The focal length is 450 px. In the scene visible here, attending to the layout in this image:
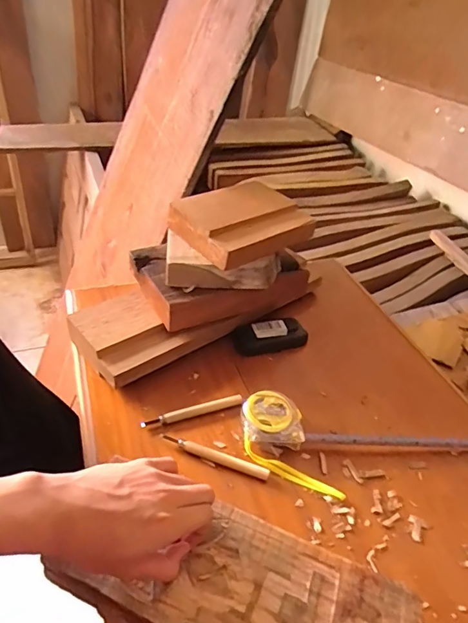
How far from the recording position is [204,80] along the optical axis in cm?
69.1

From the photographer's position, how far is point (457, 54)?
128.3 centimetres

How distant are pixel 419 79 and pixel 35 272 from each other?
5.612ft

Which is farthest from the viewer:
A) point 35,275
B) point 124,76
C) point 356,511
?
point 35,275

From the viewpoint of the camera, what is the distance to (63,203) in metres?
1.85

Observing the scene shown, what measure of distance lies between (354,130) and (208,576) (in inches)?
69.32

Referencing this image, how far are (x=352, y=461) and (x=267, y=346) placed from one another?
199 millimetres

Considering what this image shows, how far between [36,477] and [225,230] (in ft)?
1.21

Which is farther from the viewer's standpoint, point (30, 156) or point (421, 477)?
point (30, 156)

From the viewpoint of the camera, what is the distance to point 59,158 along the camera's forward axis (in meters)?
1.52

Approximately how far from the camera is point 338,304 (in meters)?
0.75

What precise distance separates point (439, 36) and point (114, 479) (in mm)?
1519

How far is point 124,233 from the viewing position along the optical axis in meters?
0.87

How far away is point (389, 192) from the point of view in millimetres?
1406

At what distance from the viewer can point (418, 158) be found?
136.7 cm

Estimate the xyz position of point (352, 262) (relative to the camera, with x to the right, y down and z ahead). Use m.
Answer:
(0.306, -0.125, 1.150)

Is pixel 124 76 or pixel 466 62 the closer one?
pixel 466 62

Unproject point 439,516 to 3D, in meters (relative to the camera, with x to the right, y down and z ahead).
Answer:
(0.222, 0.221, 0.483)

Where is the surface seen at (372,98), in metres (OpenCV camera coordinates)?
(0.497, -0.768, 1.610)

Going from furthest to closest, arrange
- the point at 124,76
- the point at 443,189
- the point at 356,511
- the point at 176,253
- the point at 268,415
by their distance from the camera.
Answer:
1. the point at 124,76
2. the point at 443,189
3. the point at 176,253
4. the point at 268,415
5. the point at 356,511

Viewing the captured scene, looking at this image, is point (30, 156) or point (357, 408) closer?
point (357, 408)

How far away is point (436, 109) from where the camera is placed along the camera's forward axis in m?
1.29

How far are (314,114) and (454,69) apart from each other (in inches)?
23.90
